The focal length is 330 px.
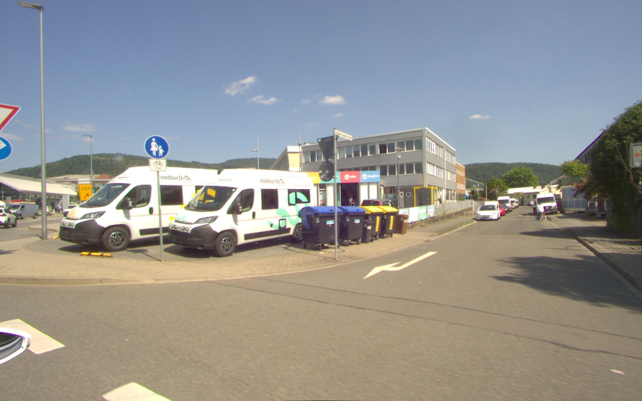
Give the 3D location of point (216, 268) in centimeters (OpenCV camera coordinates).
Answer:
(-260, 147, 813)

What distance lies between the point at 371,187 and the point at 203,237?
32080mm

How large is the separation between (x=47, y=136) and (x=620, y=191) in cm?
2472

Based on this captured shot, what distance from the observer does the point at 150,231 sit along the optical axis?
10.7m

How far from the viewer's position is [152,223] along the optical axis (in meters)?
10.8

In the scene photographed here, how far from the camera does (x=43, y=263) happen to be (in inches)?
316

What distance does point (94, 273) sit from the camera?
7.02 m

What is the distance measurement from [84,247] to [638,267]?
1534cm

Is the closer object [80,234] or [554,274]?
[554,274]

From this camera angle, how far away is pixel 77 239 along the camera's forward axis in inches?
366

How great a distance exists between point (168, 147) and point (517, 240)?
13942 millimetres

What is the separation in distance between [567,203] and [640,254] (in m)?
38.6

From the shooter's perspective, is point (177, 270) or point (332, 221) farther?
point (332, 221)

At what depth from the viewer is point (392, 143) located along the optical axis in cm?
5001

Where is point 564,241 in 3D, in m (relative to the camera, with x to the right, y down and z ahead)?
(10.21, 1.39, 13.79)

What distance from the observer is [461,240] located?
15397 mm

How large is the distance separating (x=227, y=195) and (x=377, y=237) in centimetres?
666

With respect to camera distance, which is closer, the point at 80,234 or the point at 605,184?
the point at 80,234

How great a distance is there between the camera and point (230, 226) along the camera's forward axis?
387 inches

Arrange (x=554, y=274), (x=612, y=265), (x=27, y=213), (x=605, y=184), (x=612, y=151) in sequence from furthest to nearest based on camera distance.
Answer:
(x=27, y=213)
(x=605, y=184)
(x=612, y=151)
(x=612, y=265)
(x=554, y=274)

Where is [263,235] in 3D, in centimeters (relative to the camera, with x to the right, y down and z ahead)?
(-194, 91, 1095)

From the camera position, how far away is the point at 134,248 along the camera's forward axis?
10527 millimetres

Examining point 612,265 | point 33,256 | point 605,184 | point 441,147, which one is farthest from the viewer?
point 441,147
